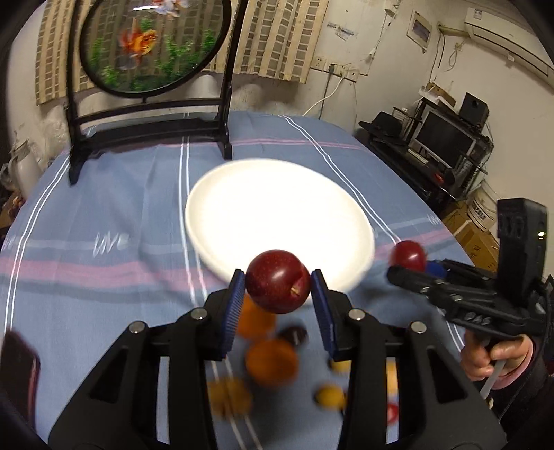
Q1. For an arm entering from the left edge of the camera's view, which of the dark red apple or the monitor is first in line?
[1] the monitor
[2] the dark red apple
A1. 2

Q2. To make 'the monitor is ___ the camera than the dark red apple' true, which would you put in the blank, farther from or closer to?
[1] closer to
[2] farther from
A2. 2

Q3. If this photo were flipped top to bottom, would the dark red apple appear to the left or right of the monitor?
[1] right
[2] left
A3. 2

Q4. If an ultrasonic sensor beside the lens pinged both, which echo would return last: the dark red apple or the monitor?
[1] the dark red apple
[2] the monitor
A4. 2

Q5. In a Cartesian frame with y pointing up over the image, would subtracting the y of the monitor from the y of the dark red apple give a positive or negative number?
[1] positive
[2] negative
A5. 2

